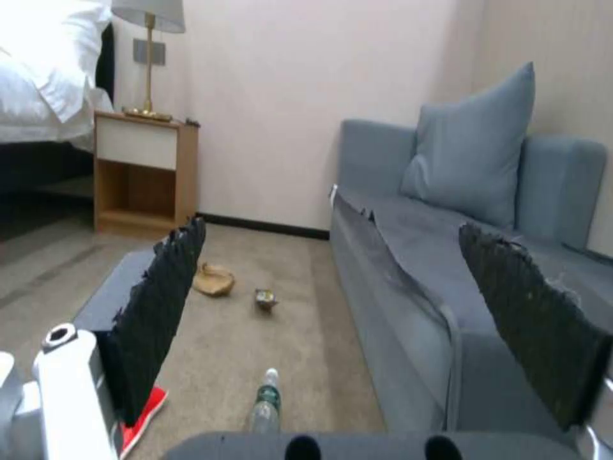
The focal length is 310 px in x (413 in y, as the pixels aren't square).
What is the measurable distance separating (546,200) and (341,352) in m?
0.862

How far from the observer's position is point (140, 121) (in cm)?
145.3

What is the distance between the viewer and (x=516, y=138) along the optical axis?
122.2cm

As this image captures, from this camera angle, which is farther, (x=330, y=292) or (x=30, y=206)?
(x=30, y=206)

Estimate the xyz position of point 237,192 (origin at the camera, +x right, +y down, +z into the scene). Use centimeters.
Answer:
(-42.9, -18.5, 193.8)

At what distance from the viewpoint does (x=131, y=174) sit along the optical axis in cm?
178.5

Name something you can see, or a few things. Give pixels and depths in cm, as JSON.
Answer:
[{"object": "bottle", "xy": [265, 403], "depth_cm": 65.1}]

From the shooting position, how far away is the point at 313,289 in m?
1.346

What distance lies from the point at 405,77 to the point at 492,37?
47.5 centimetres

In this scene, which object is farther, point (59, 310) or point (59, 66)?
point (59, 66)

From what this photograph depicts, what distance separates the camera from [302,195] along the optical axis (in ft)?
6.449

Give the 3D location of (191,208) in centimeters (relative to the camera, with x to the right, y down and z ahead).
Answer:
(-65.9, -10.2, 178.2)

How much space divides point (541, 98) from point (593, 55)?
0.768 feet

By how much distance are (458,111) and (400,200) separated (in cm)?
42.4

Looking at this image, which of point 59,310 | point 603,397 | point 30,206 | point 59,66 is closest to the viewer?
point 603,397

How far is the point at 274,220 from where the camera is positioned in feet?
6.499

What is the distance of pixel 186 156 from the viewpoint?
1.619 m

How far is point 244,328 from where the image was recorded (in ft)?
3.326
